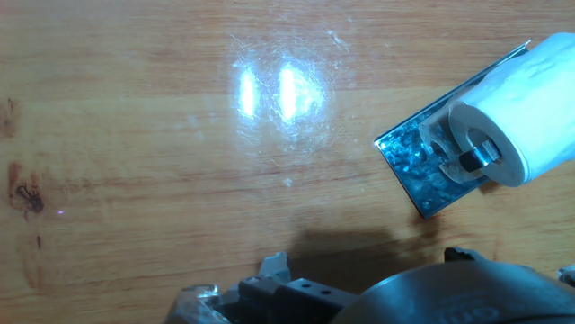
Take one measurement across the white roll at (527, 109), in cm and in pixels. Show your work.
Real size: about 9.3 cm
Opposite edges: (502, 65), (558, 163)
Size in pixels = sqrt((558 - 502)^2 + (163 - 65)^2) = 113 px
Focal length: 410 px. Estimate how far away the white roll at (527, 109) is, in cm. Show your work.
Distance from the camera = focal length * real size / size in pixels = 410 * 9.3 / 113 = 33.7 cm
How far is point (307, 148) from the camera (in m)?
0.425
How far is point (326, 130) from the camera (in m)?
0.424
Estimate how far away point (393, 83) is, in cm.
42.3
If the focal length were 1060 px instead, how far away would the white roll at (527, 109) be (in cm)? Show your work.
Distance from the camera = focal length * real size / size in pixels = 1060 * 9.3 / 113 = 87.2 cm
